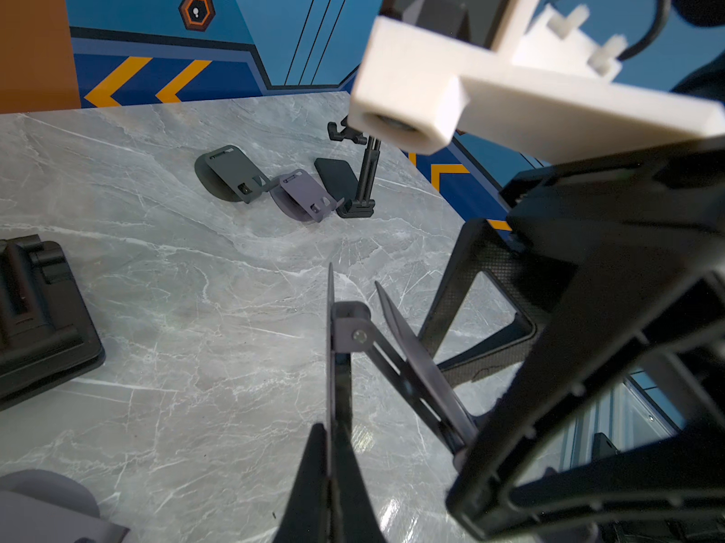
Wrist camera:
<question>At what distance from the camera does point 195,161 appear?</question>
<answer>It's roughly 36 cm from the lens.</answer>
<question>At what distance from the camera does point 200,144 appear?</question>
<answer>It's roughly 38 cm from the lens.</answer>
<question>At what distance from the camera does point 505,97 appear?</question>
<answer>It's roughly 8 cm from the lens.</answer>
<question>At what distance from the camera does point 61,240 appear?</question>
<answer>It's roughly 24 cm from the lens.</answer>
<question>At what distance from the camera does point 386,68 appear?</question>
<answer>It's roughly 7 cm from the lens.</answer>
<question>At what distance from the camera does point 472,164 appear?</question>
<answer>It's roughly 68 cm from the lens.</answer>
